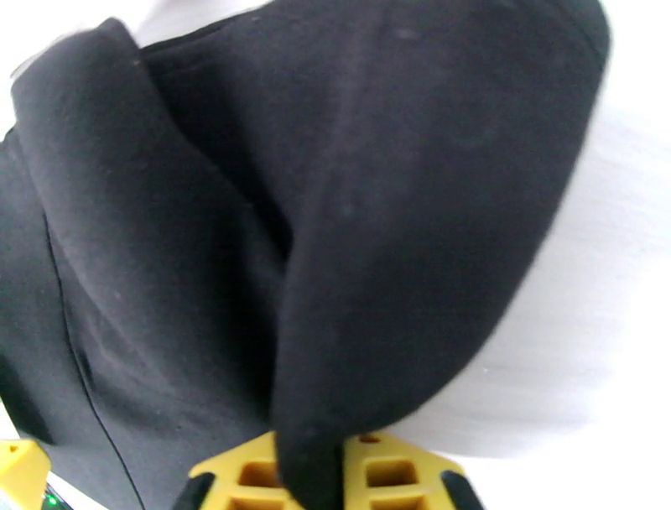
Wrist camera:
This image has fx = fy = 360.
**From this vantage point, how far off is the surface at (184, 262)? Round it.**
~3 inches

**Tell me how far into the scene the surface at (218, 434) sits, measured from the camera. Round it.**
~4 inches

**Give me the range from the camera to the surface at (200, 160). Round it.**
~3 inches

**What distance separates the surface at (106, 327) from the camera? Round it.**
~4 inches

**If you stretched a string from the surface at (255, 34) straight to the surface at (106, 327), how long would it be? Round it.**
~4 inches

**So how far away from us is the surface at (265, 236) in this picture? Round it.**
~4 inches

